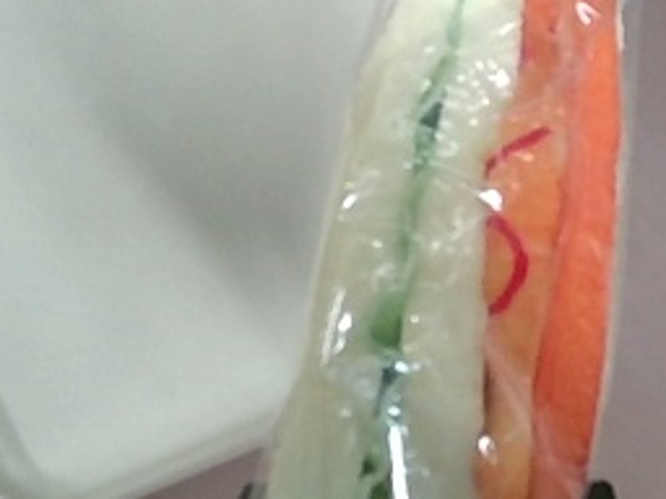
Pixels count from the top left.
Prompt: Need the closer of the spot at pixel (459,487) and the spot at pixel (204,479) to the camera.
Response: spot at pixel (459,487)

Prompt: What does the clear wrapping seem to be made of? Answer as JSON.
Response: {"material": "plastic"}

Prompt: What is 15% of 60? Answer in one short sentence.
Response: 15% of 60 is 9.

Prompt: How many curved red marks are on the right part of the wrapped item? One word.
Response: Two

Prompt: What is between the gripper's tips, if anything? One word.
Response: Sandwich

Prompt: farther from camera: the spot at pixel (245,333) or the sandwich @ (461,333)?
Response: spot at pixel (245,333)

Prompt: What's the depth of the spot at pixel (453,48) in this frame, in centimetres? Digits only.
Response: 18.4

